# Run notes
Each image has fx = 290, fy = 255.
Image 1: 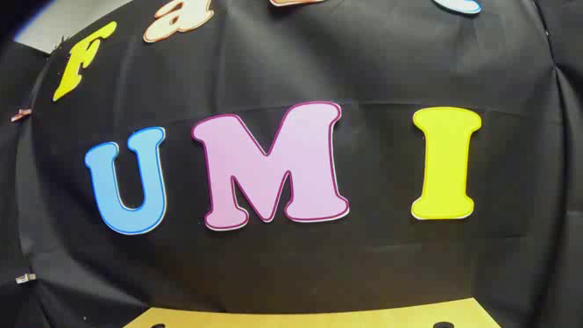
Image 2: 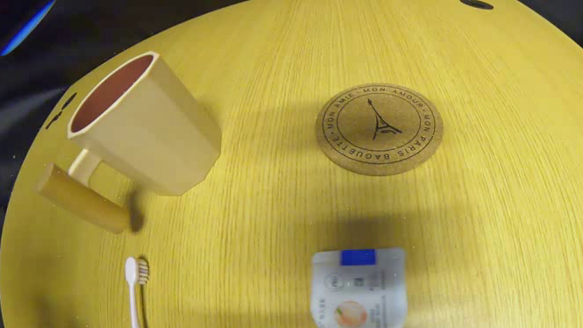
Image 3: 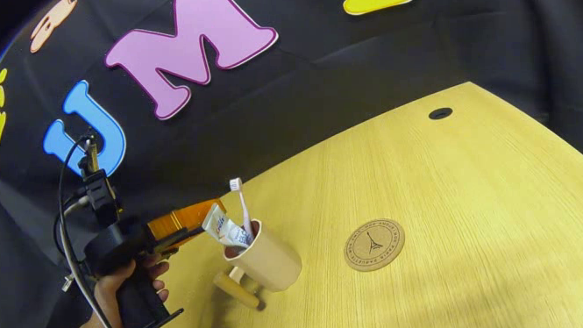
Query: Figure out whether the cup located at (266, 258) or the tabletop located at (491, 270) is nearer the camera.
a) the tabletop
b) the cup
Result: a) the tabletop
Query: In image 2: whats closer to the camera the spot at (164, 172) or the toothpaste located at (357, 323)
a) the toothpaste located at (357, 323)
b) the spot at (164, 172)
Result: a) the toothpaste located at (357, 323)
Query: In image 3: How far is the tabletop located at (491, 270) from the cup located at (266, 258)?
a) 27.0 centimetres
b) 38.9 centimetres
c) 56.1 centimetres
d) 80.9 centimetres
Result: a) 27.0 centimetres
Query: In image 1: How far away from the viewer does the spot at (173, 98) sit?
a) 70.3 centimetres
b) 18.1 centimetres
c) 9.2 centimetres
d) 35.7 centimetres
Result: a) 70.3 centimetres
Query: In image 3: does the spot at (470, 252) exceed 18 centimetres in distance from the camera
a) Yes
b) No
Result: a) Yes
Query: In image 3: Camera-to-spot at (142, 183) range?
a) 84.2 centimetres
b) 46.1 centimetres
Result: a) 84.2 centimetres
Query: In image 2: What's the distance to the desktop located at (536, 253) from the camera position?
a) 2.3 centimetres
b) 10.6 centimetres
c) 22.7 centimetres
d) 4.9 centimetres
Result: b) 10.6 centimetres
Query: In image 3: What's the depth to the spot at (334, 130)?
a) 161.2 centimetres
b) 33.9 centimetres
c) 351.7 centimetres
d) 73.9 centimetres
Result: d) 73.9 centimetres
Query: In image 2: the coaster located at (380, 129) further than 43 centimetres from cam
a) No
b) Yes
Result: a) No
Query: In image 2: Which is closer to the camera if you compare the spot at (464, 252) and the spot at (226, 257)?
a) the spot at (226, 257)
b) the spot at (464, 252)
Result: b) the spot at (464, 252)
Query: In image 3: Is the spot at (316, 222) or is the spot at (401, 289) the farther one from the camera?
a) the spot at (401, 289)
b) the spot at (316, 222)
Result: b) the spot at (316, 222)
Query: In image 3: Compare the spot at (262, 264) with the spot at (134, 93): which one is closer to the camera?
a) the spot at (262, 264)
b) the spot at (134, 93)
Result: a) the spot at (262, 264)
